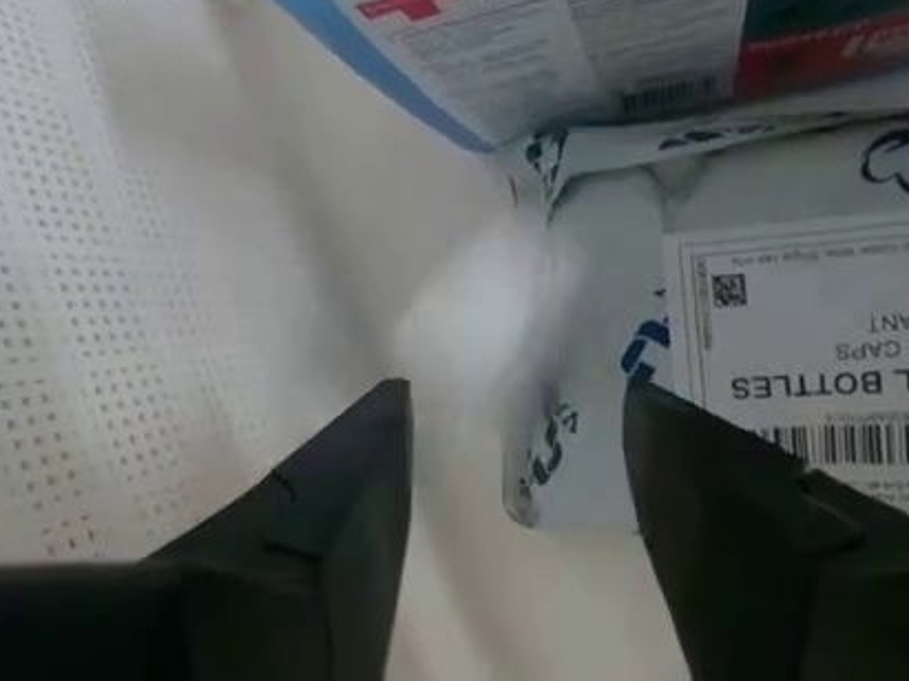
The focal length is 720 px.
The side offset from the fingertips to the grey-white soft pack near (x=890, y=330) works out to 0.084 m right.
